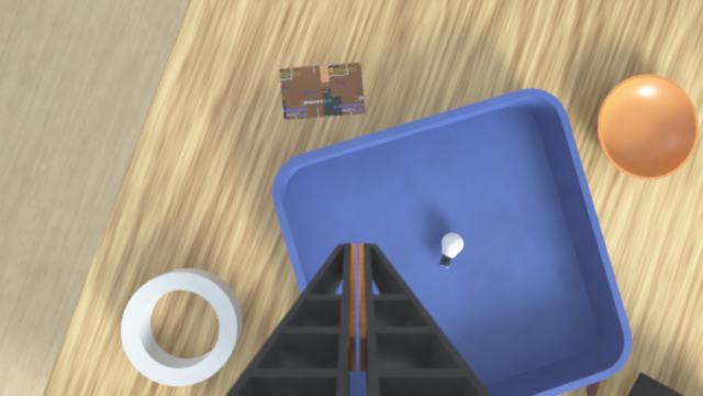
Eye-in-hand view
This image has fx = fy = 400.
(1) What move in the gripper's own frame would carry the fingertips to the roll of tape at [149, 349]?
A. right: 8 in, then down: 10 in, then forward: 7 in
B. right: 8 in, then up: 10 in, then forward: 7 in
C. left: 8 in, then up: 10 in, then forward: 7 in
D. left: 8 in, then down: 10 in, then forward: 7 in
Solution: D
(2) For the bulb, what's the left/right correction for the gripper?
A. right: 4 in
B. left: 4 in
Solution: A
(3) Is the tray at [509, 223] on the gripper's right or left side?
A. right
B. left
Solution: A
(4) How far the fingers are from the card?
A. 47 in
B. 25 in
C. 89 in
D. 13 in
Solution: D
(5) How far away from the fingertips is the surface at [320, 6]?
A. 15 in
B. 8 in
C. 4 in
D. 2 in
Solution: A
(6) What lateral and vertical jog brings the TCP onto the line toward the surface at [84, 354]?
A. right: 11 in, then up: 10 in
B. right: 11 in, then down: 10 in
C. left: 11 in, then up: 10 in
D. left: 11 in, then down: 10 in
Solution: D
